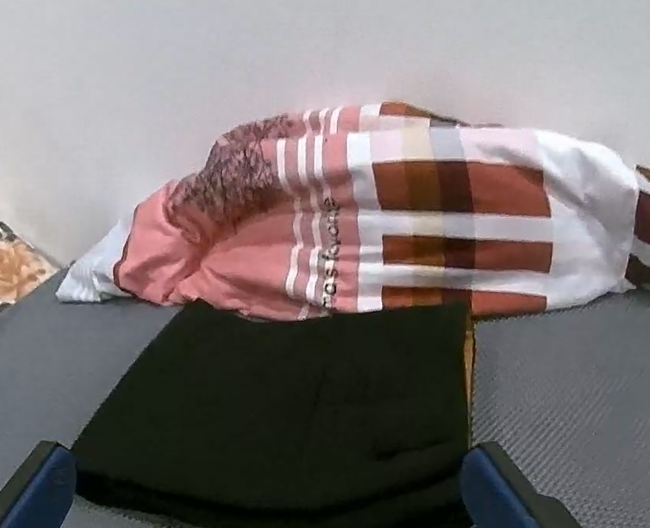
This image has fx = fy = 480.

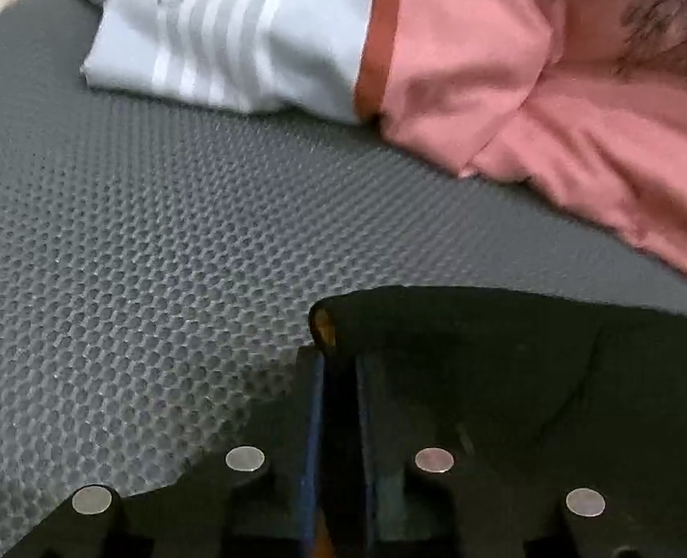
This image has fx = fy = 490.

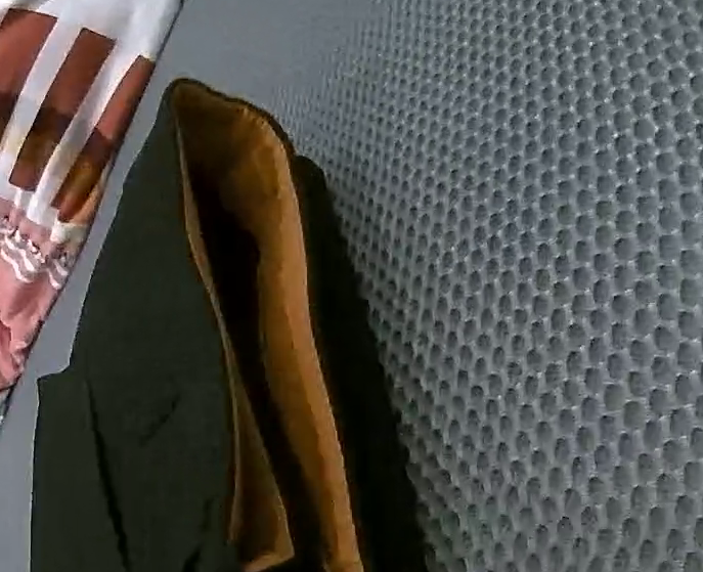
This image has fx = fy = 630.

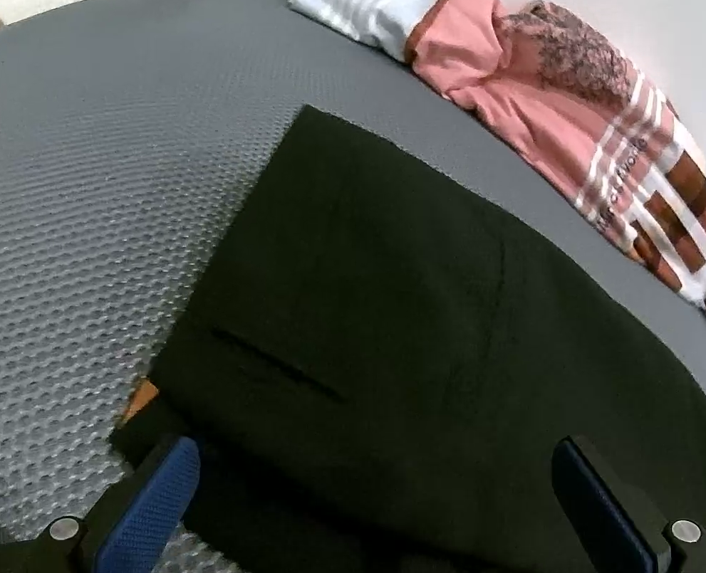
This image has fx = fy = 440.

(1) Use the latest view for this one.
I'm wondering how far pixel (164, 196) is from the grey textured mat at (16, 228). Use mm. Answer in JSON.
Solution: {"value_mm": 73}
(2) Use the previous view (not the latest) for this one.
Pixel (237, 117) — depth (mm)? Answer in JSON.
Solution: {"value_mm": 196}
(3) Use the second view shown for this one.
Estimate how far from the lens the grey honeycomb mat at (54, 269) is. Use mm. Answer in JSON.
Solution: {"value_mm": 163}
